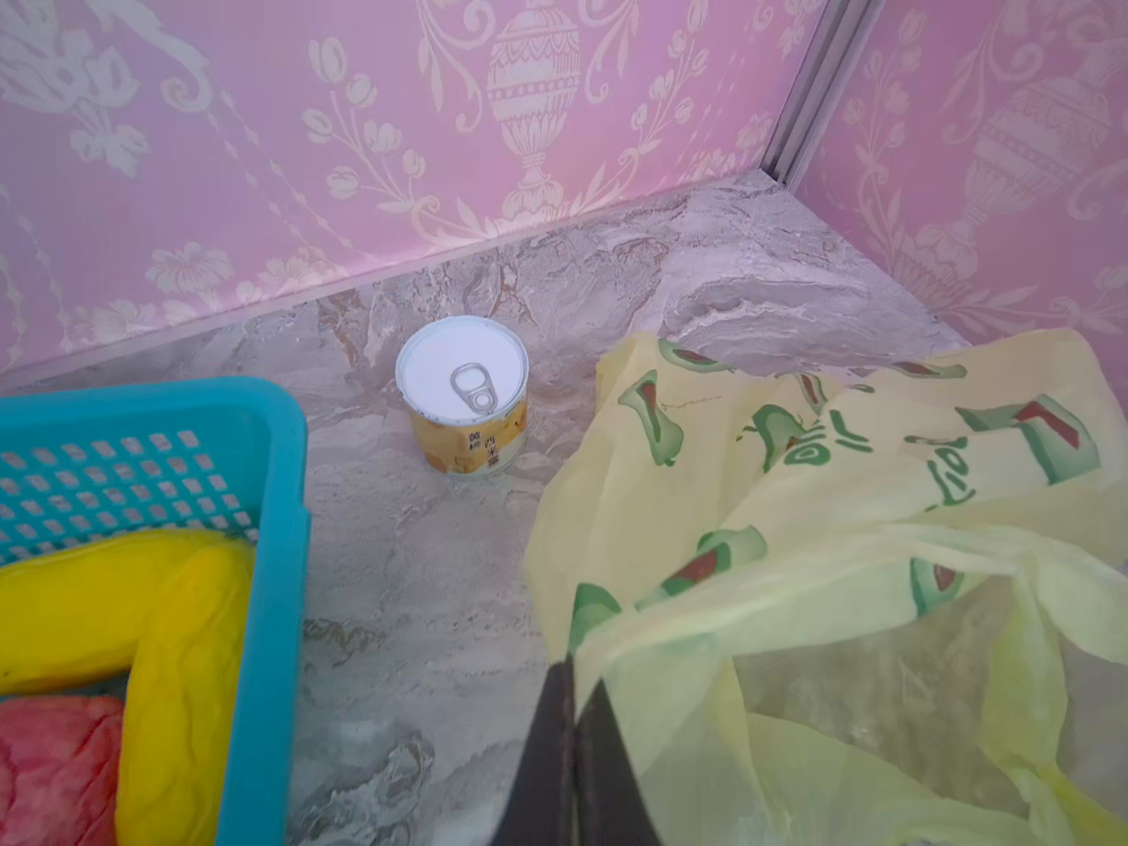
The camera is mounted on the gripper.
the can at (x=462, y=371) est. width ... 69 mm
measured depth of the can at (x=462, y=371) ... 273 mm
